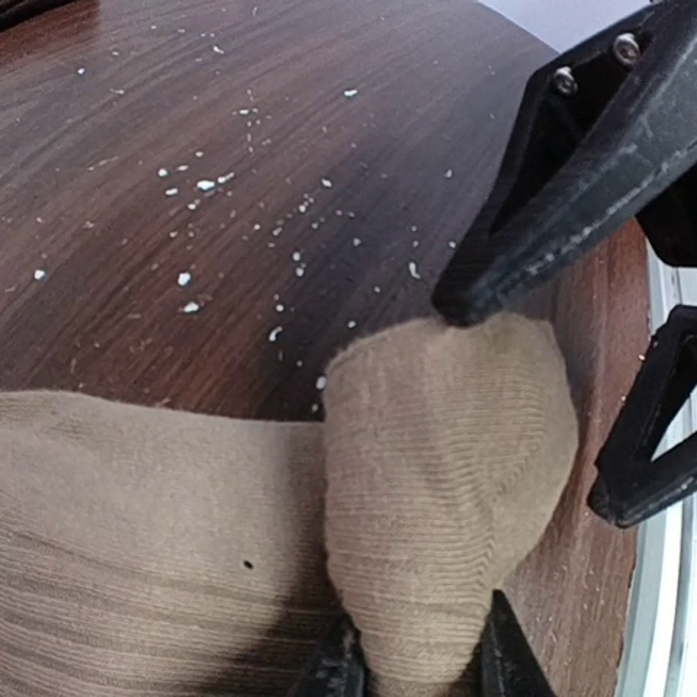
Moving left or right — which one takes the gripper away from the ribbed light-tan fabric sock at (x=131, y=551)?
=> right
Pick the tan-brown sock at (x=453, y=431) as your reference: is the ribbed light-tan fabric sock at (x=131, y=551) to the left or to the right in the frame?
=> left
If you start at the tan-brown sock at (x=453, y=431) and move toward the ribbed light-tan fabric sock at (x=131, y=551) in the picture, do you go down or up?
=> down
